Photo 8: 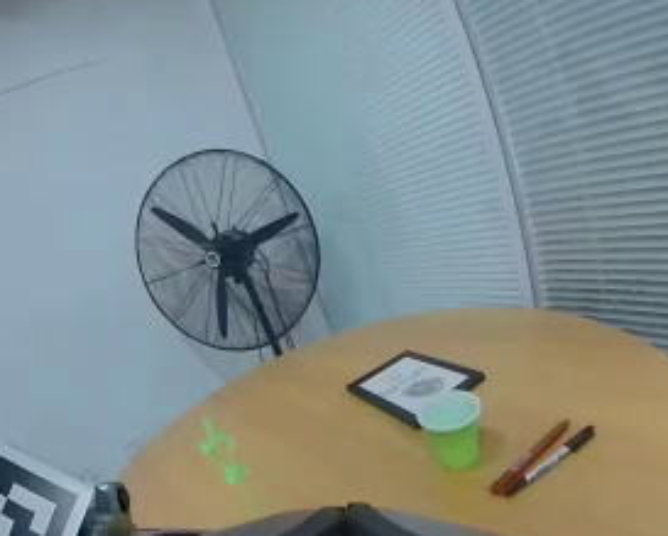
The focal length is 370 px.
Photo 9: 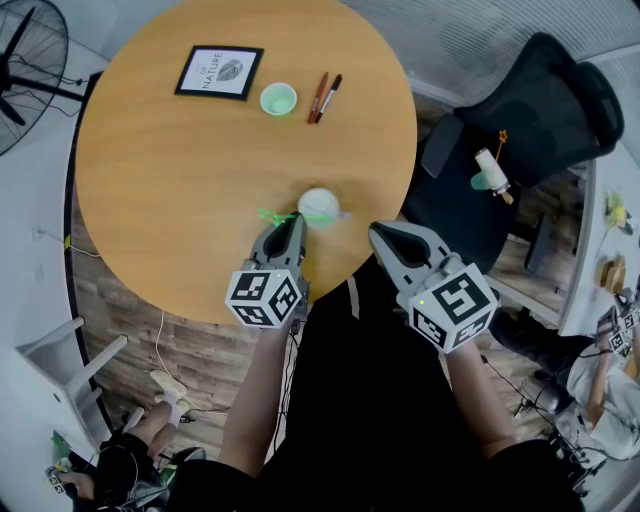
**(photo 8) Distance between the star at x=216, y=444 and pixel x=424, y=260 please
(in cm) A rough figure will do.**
78 cm

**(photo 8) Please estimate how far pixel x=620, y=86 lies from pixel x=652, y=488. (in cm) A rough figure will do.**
64 cm

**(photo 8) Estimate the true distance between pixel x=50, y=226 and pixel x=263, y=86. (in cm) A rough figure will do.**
108 cm

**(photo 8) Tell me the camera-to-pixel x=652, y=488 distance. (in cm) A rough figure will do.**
25 cm

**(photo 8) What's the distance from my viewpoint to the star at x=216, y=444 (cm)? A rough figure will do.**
62 cm

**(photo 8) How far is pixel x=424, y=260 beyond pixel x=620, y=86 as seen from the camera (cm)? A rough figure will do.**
58 cm

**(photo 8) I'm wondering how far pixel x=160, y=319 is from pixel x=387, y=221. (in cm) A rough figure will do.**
111 cm

